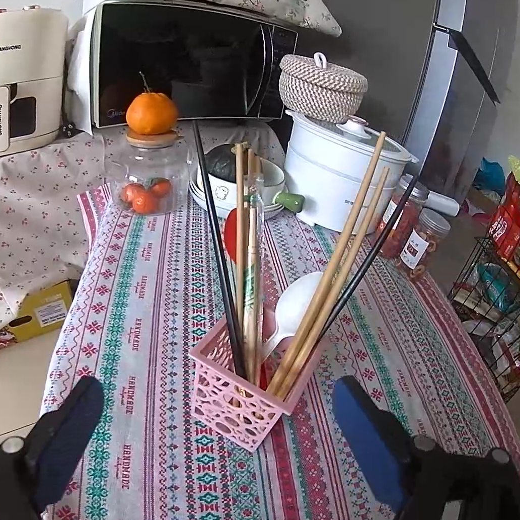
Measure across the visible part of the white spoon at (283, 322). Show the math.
Actual size ≈ 6.9 cm
Edges: (269, 354), (306, 274)
Apparent size = sqrt((306 - 269)^2 + (354 - 274)^2) = 88 px
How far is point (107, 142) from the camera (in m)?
0.529
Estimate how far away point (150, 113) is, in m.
0.393
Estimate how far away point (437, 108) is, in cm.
45.9
